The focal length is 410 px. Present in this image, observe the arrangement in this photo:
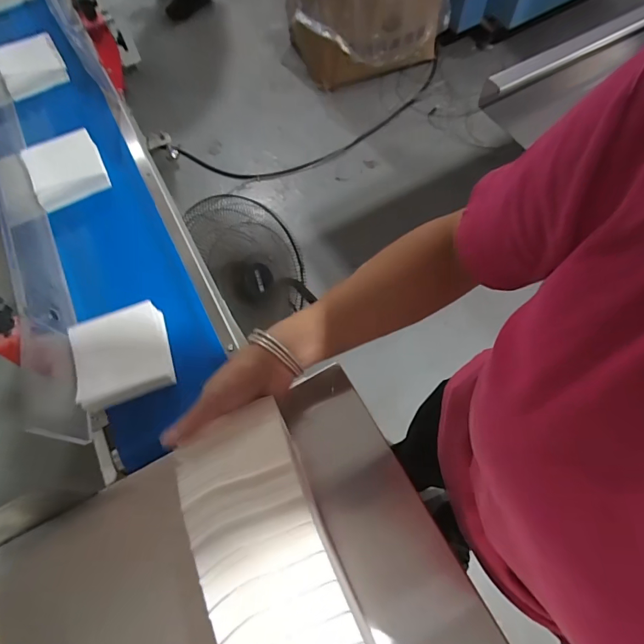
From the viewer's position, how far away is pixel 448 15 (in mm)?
1763

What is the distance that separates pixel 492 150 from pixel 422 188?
384 mm

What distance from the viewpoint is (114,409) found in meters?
0.491

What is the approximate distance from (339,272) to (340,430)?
0.958 meters

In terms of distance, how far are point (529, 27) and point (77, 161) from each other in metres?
2.188

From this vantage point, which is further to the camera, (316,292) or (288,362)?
(316,292)

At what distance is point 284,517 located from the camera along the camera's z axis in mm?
332

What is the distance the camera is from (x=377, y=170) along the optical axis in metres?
1.753

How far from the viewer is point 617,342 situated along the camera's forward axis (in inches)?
6.86

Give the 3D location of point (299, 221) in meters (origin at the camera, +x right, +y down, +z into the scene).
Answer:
(-0.092, -0.406, 1.650)

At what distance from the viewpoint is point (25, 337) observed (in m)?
0.464

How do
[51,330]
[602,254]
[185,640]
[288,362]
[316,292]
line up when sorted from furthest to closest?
[316,292], [185,640], [51,330], [288,362], [602,254]

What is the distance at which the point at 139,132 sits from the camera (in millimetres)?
1687

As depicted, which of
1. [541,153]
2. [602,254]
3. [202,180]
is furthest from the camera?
[202,180]

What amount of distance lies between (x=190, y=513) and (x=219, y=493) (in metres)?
0.028

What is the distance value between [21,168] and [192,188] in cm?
136.8

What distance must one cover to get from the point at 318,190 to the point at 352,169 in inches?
7.24

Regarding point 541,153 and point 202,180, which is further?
point 202,180

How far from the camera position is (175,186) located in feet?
6.226

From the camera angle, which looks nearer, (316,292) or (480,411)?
(480,411)

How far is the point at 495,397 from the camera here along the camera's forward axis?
23.5 centimetres

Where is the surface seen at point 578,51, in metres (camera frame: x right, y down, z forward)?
(0.415, -0.438, 0.659)

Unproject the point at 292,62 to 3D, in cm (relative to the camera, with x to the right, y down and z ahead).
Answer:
(-14.4, -125.4, 196.4)
